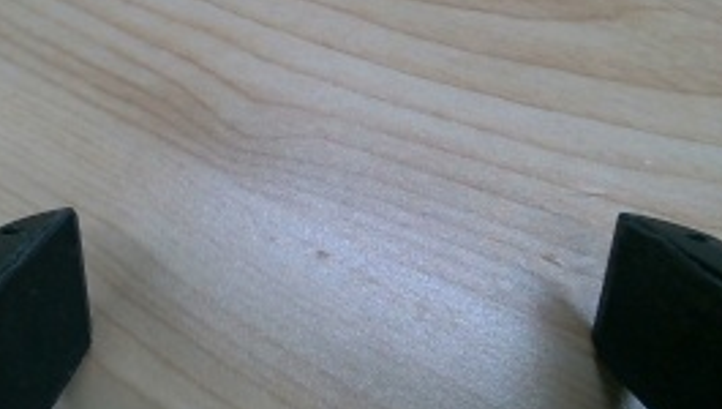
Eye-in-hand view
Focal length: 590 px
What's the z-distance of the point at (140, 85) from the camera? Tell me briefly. Somewhere near 119 millimeters.
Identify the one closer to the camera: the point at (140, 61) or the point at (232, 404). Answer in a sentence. The point at (232, 404) sits closer.
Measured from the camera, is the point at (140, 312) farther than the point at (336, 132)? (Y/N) N
